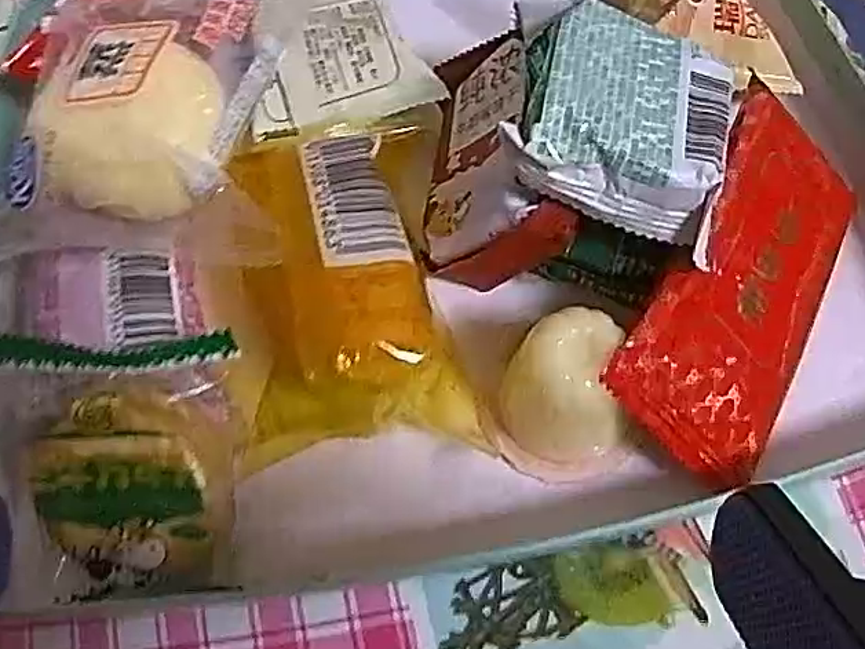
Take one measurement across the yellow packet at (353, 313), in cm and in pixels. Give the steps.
True size ≈ 8.2 cm
Opposite edges: (336, 133), (365, 435)
Apparent size = √((365 − 336)² + (435 − 133)²) = 303 px
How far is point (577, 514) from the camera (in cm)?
21.0
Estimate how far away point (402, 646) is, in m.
0.199
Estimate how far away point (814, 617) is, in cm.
7.4
